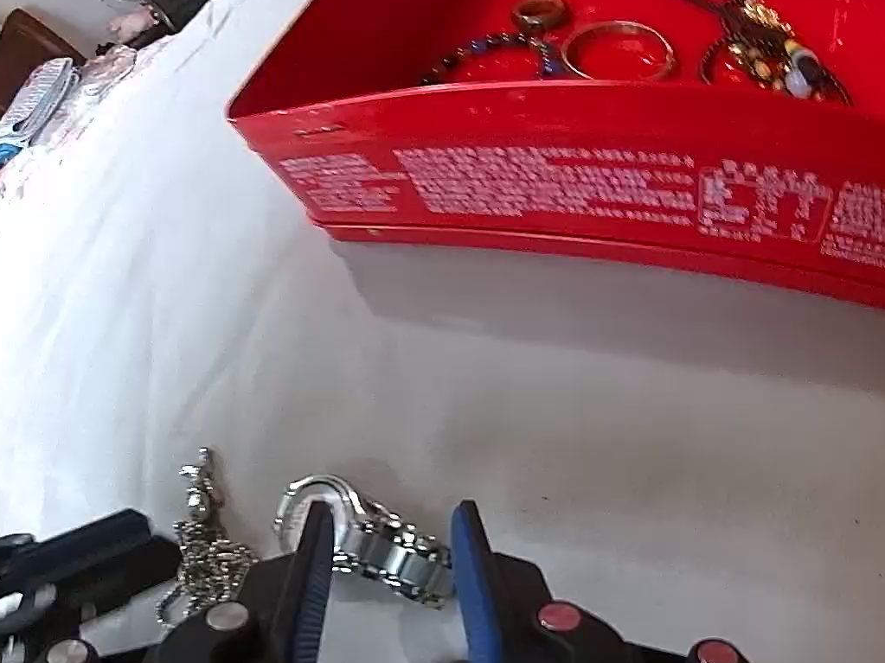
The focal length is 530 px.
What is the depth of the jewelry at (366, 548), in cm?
15.0
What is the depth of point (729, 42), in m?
0.151
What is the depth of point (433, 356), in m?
0.164
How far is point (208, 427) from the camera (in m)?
0.195
